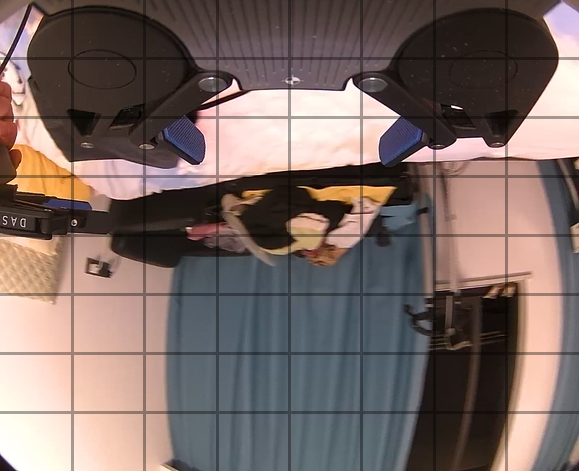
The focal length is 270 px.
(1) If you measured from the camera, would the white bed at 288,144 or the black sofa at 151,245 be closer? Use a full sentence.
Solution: Of the black sofa at 151,245 and the white bed at 288,144, the one nearer the lens is the white bed.
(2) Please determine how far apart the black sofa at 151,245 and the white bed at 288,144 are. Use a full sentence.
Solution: The direct distance between the black sofa at 151,245 and the white bed at 288,144 works out to 1.38 m.
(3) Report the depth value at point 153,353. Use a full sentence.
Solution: In camera coordinates, point 153,353 has a depth of 1.58 m.
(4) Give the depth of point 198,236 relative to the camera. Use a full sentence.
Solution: Point 198,236 lies at roughly 1.63 m from the camera.
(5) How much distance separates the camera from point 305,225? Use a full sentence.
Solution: The image puts point 305,225 at a depth of 1.16 m.
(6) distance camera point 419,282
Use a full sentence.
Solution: The range from the camera to point 419,282 is 1.29 m.
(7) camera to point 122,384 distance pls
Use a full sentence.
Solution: Measured from the camera, point 122,384 is 1.24 m away.
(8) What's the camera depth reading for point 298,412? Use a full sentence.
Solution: Point 298,412 appears at a camera distance of 1.33 m.
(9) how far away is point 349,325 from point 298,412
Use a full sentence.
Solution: The real-world distance between point 298,412 and point 349,325 is approximately 0.62 m.
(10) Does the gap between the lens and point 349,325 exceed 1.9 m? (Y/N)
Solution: N
